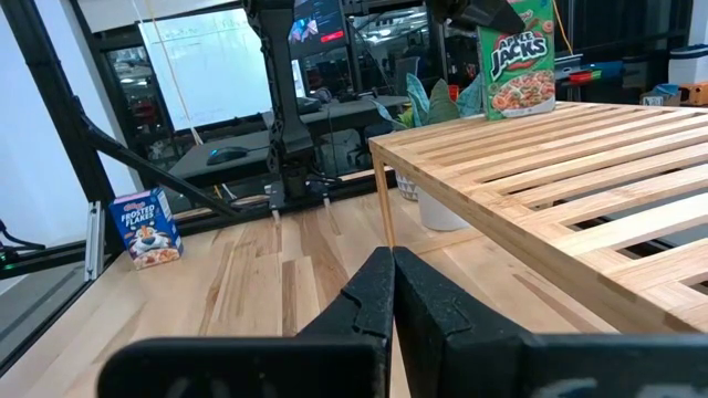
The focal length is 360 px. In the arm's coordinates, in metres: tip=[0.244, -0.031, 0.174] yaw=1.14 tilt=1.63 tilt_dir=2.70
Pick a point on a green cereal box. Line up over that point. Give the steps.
Green cereal box: pixel (517, 55)
Going straight down, the gripper lands: below the picture
Error right in the picture ≈ 0.170 m
Error up in the picture ≈ 0.322 m
Picture right, in the arm's axes = (cos(yaw), sin(yaw)) = (cos(1.14), sin(1.14)) = (0.418, 0.909)
Picture up, in the arm's axes = (-sin(yaw), cos(yaw)) = (-0.909, 0.418)
Move = error right × picture right + error up × picture up = 0.170 × (0.418, 0.909) + 0.322 × (-0.909, 0.418) = (-0.222, 0.289) m
Goal = tip + move = (0.244, -0.031) + (-0.222, 0.289) = (0.022, 0.258) m
Length of the move = √((-0.222)² + 0.289²) = 0.364 m
Lined up before moving (within 0.02 m)? 0.364 ≥ 0.02, so no
